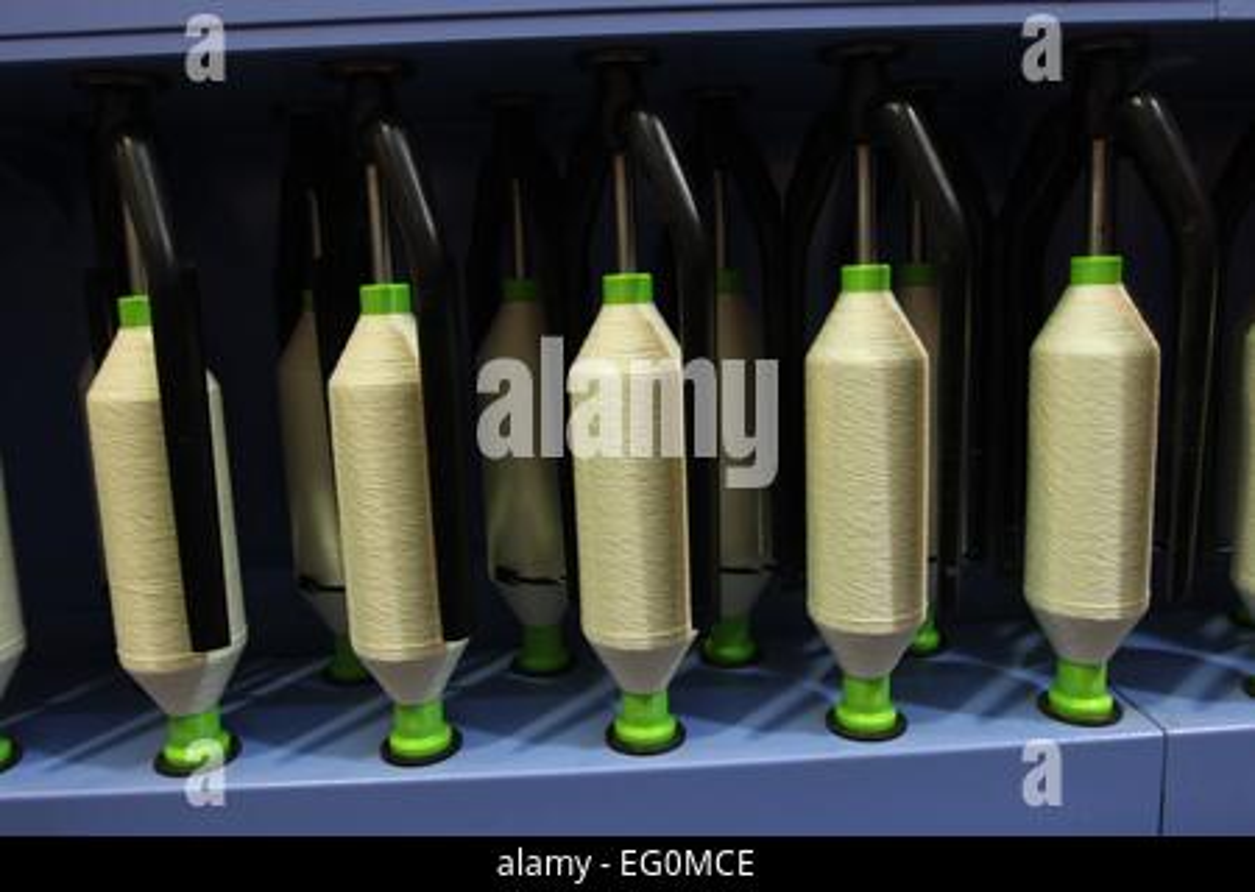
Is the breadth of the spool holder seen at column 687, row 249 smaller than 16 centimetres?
yes
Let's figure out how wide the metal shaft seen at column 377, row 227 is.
The metal shaft seen at column 377, row 227: about 0.9 centimetres.
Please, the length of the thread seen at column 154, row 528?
My estimate is 25.2 centimetres.
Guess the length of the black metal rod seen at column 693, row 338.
It measures roughly 29.9 centimetres.
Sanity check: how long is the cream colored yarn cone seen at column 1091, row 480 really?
around 28.0 centimetres
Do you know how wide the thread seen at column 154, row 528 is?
I'd say 7.9 centimetres.
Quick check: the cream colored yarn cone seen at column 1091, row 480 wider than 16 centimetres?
no
